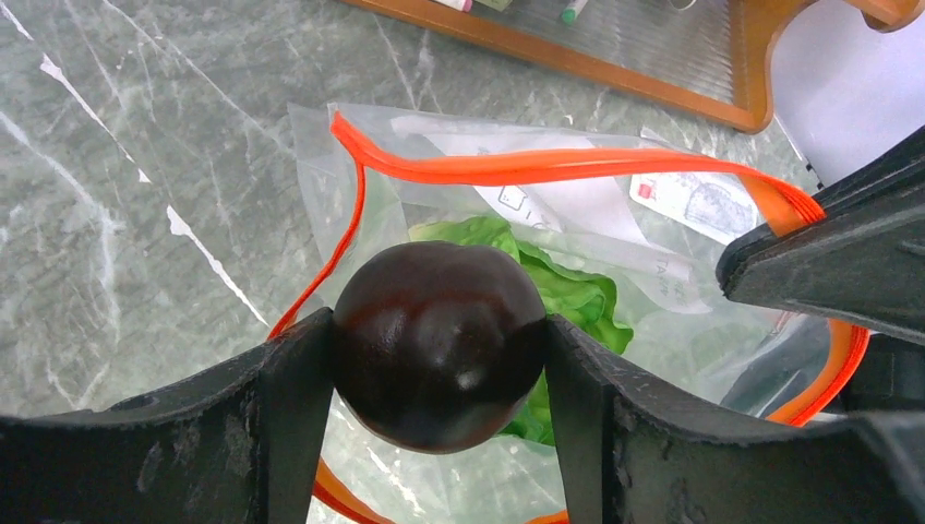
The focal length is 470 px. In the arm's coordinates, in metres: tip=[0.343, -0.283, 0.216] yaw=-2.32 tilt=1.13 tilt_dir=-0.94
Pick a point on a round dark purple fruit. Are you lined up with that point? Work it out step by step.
Round dark purple fruit: at (437, 355)
Going straight down, the gripper lands at: (442, 320)
Gap right in the picture: about -0.012 m
Gap up in the picture: about -0.012 m
Picture right, in the arm's axes = (cos(yaw), sin(yaw)) = (cos(-2.32), sin(-2.32)) = (-0.681, -0.732)
Picture up, in the arm's axes = (-sin(yaw), cos(yaw)) = (0.732, -0.681)
Move = gap right * picture right + gap up * picture up = -0.012 * (-0.681, -0.732) + (-0.012) * (0.732, -0.681) = (-0.001, 0.017) m
New position = tip + move = (0.343, -0.283) + (-0.001, 0.017) = (0.342, -0.266) m
Distance to move = sqrt((-0.001)^2 + 0.017^2) = 0.017 m
Lined up (within 0.02 m)? 0.017 < 0.02, so yes
